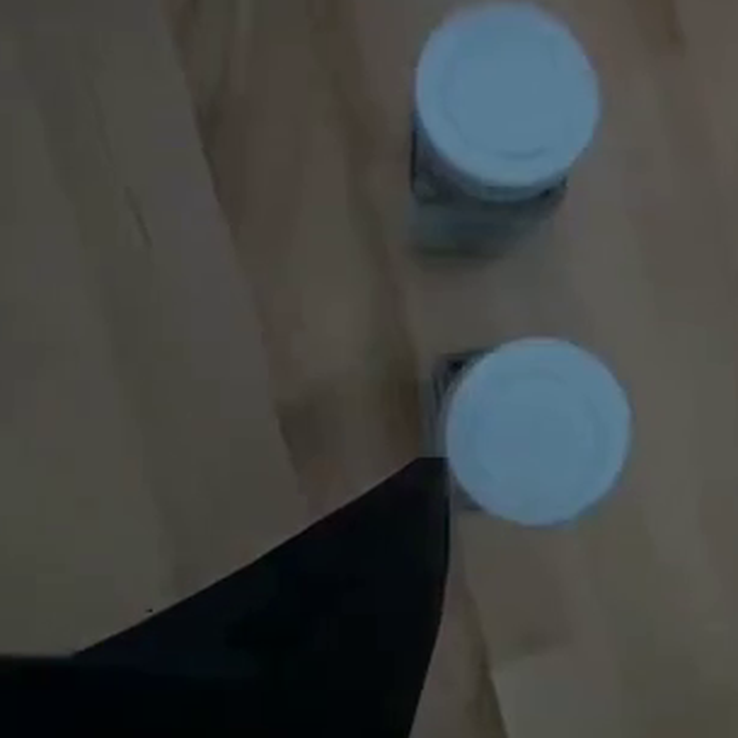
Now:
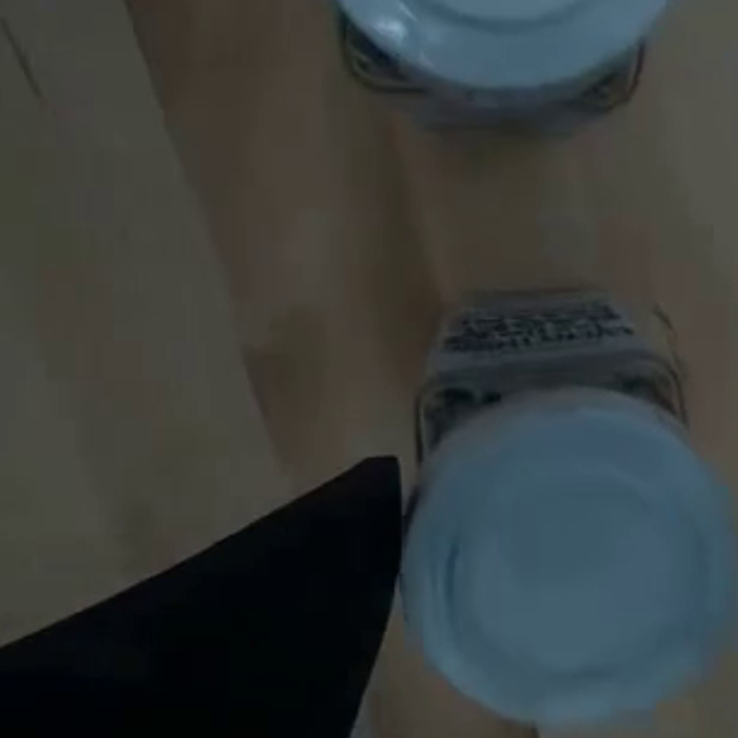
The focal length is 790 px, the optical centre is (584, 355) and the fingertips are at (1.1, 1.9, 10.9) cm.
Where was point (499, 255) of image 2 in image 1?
[460, 334]
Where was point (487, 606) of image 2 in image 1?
[485, 445]
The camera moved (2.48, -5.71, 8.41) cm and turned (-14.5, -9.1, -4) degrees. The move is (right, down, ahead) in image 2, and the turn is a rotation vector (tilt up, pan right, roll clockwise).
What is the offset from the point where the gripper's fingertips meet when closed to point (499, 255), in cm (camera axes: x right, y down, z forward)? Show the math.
Same point in image 1: (460, 334)
Lens distortion: small
Without the rotation = (460, 334) rotated by (14.5, 9.1, 4) degrees = (594, 125)
Parallax in y = 125 - 255 = -130 px
Pixels from centre = 125 - 355 = -230 px
Depth = (focal length * move down - pixels from centre * move ahead) / parallax = (790 * (-5.71) - (-230) * 8.41) / (-130) = (-4510.9 - (-1934.3)) / (-130) = -2576.6 / (-130) = 19.8 cm
Right of the camera = (x - centre x) * depth / focal length = (499 - 584) * 19.8 / 790 = -2.1 cm
Down from the camera = (y - centre y) * depth / focal length = (255 - 355) * 19.8 / 790 = -2.5 cm
From the fingertips = (right, down, depth) - fingertips = (-2.1, -2.5, 19.8) - (1.1, 1.9, 10.9) = (-3.2, -4.4, 8.9) cm
If I closed now, would that point be between the fingertips? no
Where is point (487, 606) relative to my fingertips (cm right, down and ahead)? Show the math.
Same point in image 1: (485, 445)
Lens distortion: small
Without the rotation = (485, 445) rotated by (14.5, 9.1, 4) degrees = (612, 241)
Parallax in y = 241 - 606 = -365 px
Pixels from centre = 241 - 355 = -114 px
Depth = (focal length * move down - pixels from centre * move ahead) / parallax = (790 * (-5.71) - (-114) * 8.41) / (-365) = (-4510.9 - (-958.74)) / (-365) = -3552.16 / (-365) = 9.7 cm
Right of the camera = (x - centre x) * depth / focal length = (487 - 584) * 9.7 / 790 = -1.2 cm
Down from the camera = (y - centre y) * depth / focal length = (606 - 355) * 9.7 / 790 = 3.1 cm
From the fingertips = (right, down, depth) - fingertips = (-1.2, 3.1, 9.7) - (1.1, 1.9, 10.9) = (-2.3, 1.2, -1.2) cm
If I closed now, would that point be between the fingertips? maybe
